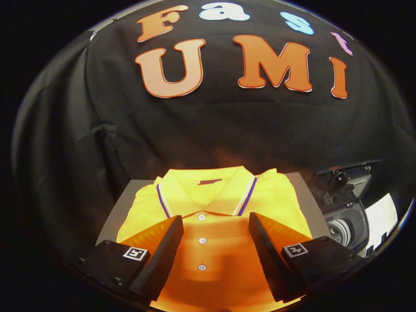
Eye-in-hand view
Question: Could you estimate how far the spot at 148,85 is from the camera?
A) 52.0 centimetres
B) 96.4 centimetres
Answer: A) 52.0 centimetres

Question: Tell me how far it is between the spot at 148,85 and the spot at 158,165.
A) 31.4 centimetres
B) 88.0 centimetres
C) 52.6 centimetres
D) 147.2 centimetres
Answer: C) 52.6 centimetres

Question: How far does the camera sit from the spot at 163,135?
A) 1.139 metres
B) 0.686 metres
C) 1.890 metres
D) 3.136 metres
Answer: B) 0.686 metres

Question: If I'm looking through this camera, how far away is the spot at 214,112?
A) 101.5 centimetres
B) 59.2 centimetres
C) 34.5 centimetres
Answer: B) 59.2 centimetres

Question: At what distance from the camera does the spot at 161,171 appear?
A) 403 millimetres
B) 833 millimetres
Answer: B) 833 millimetres

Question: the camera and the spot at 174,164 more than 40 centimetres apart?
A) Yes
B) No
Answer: A) Yes

